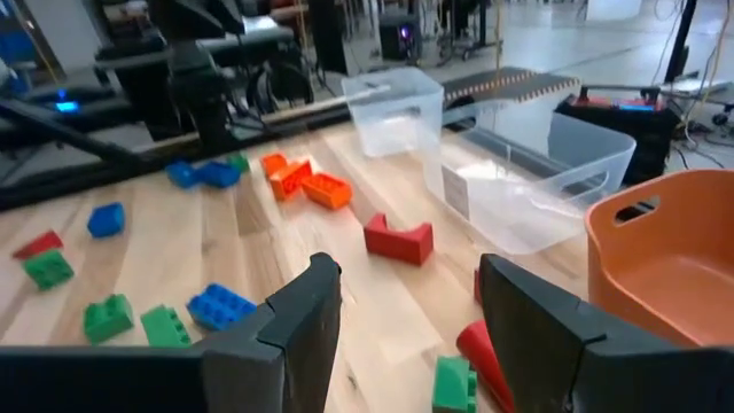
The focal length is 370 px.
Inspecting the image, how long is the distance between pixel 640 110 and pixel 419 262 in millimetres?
1969

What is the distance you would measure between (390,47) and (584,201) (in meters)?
5.378

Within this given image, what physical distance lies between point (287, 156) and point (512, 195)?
41.0 centimetres

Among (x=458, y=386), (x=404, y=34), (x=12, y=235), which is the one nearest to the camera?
(x=458, y=386)

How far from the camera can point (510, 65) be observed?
4198 mm

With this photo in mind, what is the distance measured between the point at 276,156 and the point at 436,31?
5317 millimetres

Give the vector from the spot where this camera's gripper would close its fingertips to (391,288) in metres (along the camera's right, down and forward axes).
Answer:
(0.006, 0.051, 0.221)

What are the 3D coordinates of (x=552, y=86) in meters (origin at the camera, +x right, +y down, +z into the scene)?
(1.680, -1.159, 3.452)

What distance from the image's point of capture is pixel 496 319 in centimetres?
9.3

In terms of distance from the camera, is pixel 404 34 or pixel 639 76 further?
pixel 404 34

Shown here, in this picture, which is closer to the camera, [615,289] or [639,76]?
[615,289]

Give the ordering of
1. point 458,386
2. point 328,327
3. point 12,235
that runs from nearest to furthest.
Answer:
point 328,327 < point 458,386 < point 12,235

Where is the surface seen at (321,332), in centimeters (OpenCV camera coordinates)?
(-1.2, 2.8, 8.6)

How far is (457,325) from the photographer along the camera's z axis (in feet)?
0.944

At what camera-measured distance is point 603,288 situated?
24.3 cm

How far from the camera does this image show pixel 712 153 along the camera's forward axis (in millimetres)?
2111

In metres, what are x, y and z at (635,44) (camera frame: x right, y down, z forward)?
(2.971, -1.877, 4.142)

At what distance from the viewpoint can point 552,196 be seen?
309 mm

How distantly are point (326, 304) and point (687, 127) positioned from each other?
125.10 inches

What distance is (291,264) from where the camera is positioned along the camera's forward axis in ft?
1.240

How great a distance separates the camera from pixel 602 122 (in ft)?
6.202

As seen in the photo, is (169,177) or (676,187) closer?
(676,187)

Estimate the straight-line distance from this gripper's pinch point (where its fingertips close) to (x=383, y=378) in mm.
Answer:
177

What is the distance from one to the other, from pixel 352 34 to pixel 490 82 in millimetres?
2623

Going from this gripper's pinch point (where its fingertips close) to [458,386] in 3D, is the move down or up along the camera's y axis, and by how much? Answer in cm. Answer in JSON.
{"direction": "down", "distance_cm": 8.3}

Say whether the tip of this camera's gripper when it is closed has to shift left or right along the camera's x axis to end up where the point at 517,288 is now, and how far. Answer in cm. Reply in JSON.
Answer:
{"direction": "right", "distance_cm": 2.1}

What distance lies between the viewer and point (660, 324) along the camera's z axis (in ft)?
0.690
